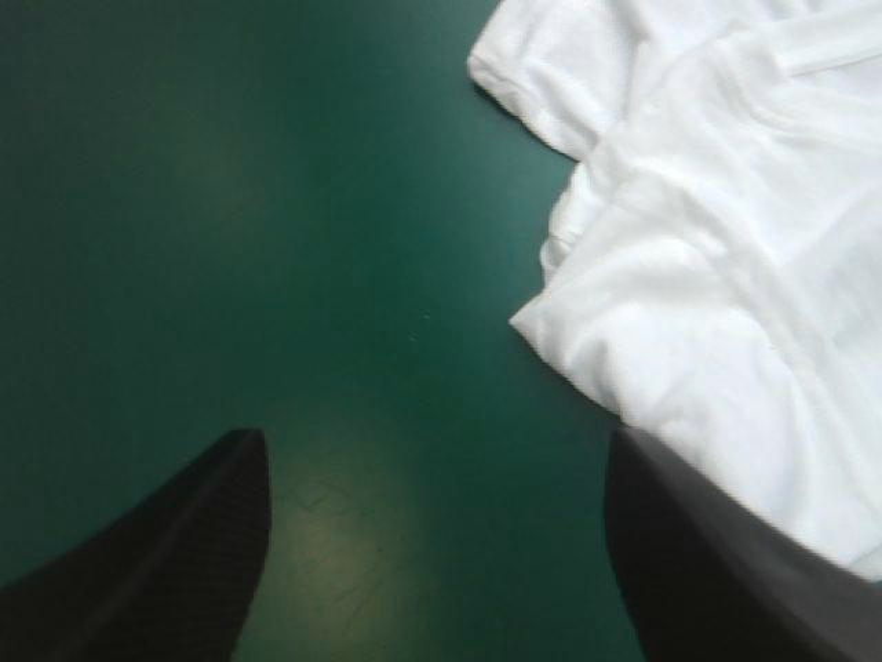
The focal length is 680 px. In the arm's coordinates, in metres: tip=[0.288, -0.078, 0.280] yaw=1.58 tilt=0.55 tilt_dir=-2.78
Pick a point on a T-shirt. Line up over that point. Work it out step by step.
T-shirt: at (717, 235)
Going straight down, the gripper lands at: (531, 424)
Error right in the picture: about 0.084 m
Error up in the picture: about 0.078 m
Picture right, in the arm's axes = (cos(yaw), sin(yaw)) = (cos(1.58), sin(1.58)) = (-0.009, 1.000)
Picture up, in the arm's axes = (-sin(yaw), cos(yaw)) = (-1.000, -0.009)
Move = error right * picture right + error up * picture up = 0.084 * (-0.009, 1.000) + 0.078 * (-1.000, -0.009) = (-0.079, 0.083) m
New position = tip + move = (0.288, -0.078) + (-0.079, 0.083) = (0.209, 0.005) m
Distance to move = sqrt((-0.079)^2 + 0.083^2) = 0.115 m
Already lined up (within 0.02 m)? 0.115 >= 0.02, so no
